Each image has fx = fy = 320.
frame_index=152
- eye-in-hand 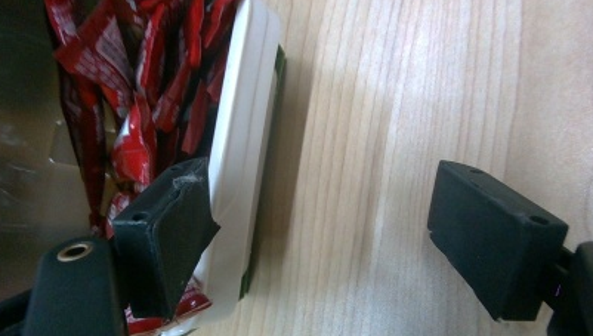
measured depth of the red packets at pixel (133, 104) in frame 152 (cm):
11
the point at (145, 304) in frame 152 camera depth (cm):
7
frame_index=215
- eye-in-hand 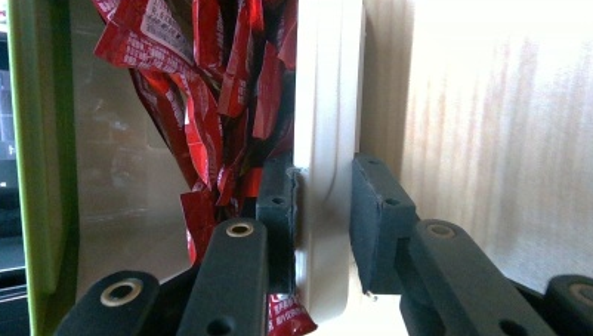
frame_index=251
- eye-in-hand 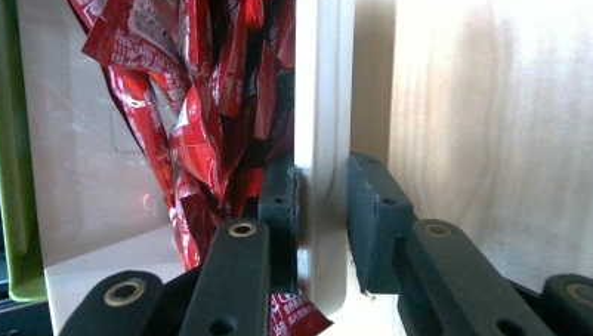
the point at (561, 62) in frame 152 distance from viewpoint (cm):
11
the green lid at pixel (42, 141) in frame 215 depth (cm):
8
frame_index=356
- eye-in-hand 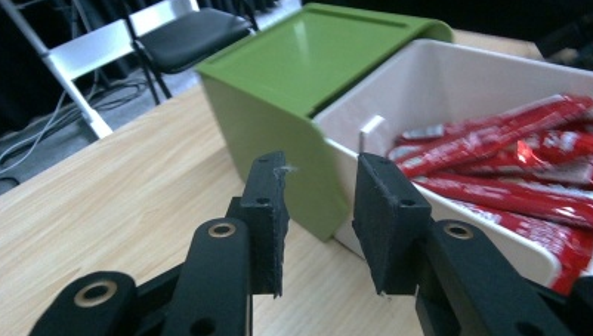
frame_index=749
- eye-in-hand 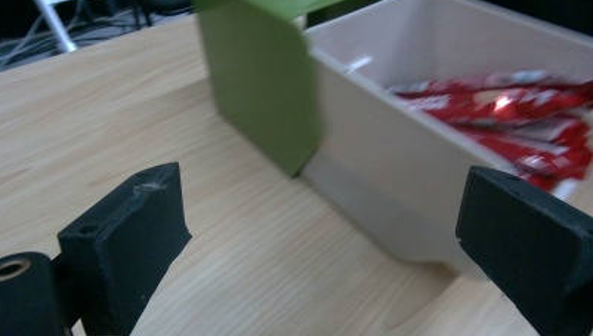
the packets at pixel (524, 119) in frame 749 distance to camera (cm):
19
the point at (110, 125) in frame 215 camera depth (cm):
18
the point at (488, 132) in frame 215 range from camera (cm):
11
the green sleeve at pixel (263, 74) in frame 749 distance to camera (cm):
21
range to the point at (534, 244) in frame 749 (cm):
7
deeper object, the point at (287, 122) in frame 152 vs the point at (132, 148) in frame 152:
point at (287, 122) in frame 152
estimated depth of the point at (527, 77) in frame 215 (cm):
10
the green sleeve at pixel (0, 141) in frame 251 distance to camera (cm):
13
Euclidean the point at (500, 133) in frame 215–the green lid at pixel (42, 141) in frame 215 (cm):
14
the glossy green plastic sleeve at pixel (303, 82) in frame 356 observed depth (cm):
21
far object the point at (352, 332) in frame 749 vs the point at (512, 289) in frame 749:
point at (352, 332) in frame 749
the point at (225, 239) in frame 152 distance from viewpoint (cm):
11
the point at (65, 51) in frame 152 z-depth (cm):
10
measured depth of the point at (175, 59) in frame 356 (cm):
104
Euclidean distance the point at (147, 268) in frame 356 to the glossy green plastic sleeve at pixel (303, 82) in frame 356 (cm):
21
